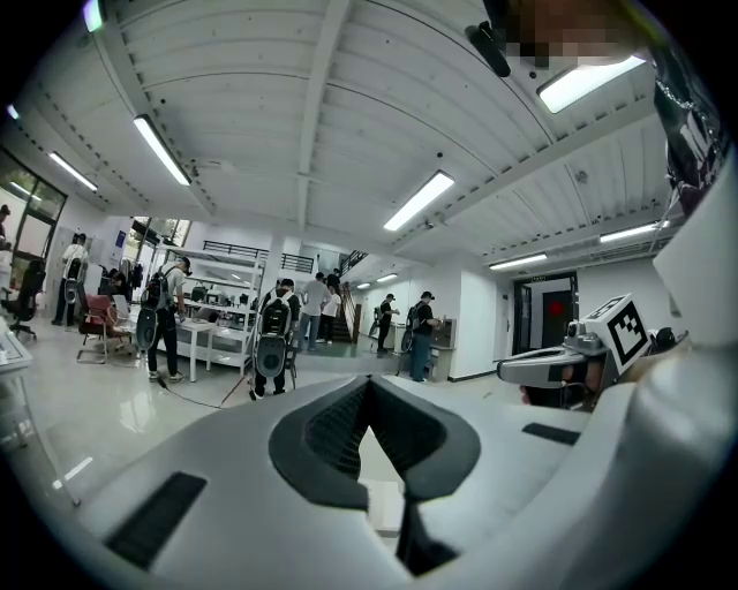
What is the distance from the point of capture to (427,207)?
2433 millimetres

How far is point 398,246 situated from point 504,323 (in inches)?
146.07

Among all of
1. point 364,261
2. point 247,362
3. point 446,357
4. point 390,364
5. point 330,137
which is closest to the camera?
point 330,137

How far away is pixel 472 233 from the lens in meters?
2.876

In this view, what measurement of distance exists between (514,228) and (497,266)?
3.058 ft

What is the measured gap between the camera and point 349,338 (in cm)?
541.0

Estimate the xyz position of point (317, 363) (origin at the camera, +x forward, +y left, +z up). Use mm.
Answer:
(3281, 969, -1416)

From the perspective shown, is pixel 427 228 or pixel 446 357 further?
pixel 446 357

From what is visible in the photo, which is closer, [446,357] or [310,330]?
[446,357]

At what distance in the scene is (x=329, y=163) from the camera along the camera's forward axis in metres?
1.771

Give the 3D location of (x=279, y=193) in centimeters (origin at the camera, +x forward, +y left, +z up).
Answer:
(236.4, 136.5, 159.1)

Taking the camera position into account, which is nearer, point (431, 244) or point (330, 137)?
point (330, 137)

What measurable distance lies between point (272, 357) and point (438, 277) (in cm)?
383.4

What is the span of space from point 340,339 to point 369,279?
214.3 centimetres

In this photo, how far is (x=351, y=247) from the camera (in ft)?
12.106

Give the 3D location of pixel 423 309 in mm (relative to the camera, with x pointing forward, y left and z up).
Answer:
(3136, -1076, -303)

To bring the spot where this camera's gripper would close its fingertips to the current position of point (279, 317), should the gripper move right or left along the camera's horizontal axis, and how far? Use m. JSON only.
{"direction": "left", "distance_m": 0.982}

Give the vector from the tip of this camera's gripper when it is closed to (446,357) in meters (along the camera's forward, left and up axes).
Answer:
(3.202, -1.677, -1.298)

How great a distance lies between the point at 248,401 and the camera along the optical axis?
5.306 feet

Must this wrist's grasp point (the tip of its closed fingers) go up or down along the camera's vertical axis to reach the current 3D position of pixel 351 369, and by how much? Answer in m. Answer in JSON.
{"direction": "down", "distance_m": 1.562}

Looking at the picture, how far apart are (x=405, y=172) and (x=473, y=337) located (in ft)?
11.603

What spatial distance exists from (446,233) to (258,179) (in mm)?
3302

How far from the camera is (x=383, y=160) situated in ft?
5.517

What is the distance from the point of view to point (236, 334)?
2.420 metres

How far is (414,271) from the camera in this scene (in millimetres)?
4921

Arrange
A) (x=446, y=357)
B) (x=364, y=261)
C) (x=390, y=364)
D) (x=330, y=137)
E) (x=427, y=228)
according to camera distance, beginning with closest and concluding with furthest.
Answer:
(x=330, y=137)
(x=427, y=228)
(x=446, y=357)
(x=390, y=364)
(x=364, y=261)

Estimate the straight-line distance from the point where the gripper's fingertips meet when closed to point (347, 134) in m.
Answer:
2.080
